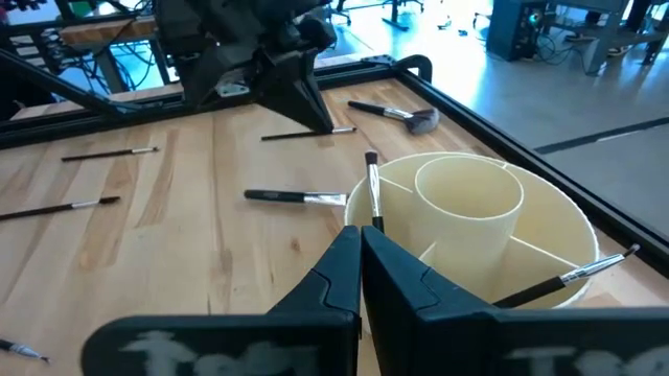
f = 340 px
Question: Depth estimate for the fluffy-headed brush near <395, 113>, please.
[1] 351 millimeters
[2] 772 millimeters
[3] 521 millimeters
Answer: 3

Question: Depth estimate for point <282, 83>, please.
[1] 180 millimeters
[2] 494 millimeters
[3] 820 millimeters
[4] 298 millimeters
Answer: 4

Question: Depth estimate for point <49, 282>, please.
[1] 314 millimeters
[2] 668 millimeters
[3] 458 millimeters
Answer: 1

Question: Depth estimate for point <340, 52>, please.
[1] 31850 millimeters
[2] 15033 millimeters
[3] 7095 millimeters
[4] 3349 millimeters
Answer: 4

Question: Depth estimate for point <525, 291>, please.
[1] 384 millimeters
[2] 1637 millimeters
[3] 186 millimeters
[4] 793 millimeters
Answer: 3

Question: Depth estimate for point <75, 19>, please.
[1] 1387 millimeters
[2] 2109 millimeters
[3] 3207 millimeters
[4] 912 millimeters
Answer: 1

